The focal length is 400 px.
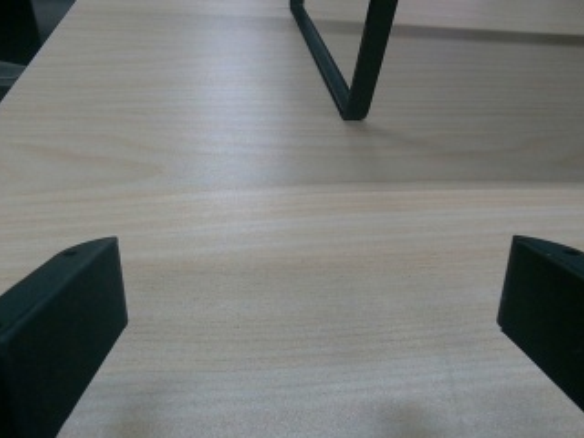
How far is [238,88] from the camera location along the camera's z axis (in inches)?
10.56

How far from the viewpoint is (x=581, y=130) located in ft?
0.913

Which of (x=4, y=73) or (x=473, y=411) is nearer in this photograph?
(x=473, y=411)

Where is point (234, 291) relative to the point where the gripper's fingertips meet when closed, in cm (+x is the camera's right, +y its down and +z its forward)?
(-2.8, 2.1, 4.1)

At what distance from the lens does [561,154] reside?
25.4 cm

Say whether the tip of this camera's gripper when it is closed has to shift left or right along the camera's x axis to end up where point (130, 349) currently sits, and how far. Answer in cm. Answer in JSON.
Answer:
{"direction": "left", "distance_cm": 6.1}

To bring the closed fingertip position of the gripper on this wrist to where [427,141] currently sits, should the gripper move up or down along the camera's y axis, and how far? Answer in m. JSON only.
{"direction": "up", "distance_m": 0.056}

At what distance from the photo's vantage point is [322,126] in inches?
9.67

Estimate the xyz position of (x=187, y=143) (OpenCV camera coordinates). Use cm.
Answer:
(-5.9, -4.2, 21.8)

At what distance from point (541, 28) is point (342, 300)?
0.445 meters

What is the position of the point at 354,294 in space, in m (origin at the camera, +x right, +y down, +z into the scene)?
(0.025, 0.030, 0.161)

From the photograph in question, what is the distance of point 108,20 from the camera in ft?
1.079

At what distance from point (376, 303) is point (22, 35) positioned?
4.342 feet

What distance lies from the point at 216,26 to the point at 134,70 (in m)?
0.106

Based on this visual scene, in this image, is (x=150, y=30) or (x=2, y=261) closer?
(x=2, y=261)

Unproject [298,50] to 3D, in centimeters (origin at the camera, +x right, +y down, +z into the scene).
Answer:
(0.5, -13.8, 32.5)

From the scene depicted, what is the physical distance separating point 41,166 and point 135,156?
4.6cm

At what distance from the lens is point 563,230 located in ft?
0.667

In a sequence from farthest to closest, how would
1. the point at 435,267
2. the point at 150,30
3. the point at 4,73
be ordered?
the point at 4,73 → the point at 150,30 → the point at 435,267

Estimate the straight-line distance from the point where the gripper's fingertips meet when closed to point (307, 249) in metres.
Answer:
0.061

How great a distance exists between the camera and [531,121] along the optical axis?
0.922 ft

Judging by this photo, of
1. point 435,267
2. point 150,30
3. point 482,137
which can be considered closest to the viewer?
point 435,267

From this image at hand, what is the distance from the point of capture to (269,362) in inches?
5.38

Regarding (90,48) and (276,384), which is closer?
(276,384)

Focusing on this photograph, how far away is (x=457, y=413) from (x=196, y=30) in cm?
32.8

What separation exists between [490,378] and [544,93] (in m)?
0.265

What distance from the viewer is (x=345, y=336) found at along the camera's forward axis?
147 mm
